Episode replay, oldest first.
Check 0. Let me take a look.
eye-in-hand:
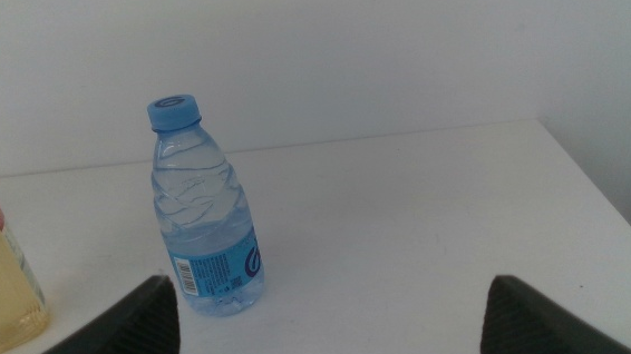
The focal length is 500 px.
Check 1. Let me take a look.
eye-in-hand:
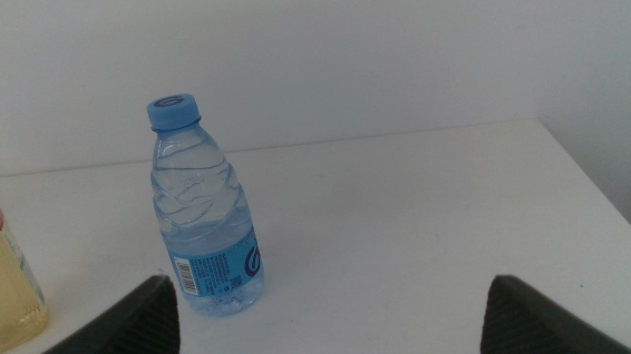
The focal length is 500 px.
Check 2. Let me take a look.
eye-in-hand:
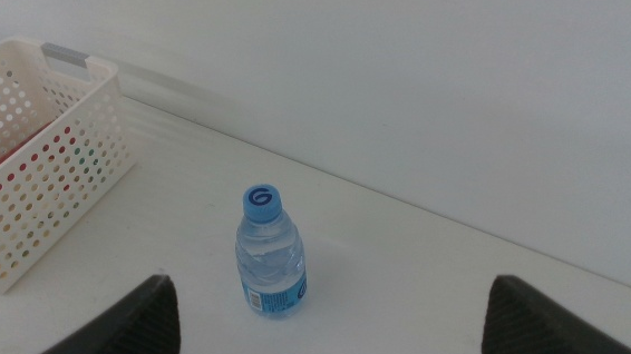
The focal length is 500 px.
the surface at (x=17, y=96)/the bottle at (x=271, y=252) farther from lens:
The surface at (x=17, y=96)
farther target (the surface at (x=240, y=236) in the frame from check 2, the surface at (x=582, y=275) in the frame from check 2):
The surface at (x=582, y=275) in the frame from check 2
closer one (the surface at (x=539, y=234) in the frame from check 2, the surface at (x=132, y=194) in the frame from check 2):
The surface at (x=539, y=234) in the frame from check 2
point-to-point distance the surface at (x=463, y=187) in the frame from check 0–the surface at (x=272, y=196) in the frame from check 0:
19.8 cm
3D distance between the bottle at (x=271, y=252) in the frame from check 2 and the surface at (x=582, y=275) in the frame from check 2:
34.9 cm
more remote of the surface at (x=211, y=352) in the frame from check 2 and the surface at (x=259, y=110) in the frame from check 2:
The surface at (x=259, y=110) in the frame from check 2
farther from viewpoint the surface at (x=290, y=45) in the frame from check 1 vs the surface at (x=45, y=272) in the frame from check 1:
The surface at (x=290, y=45) in the frame from check 1
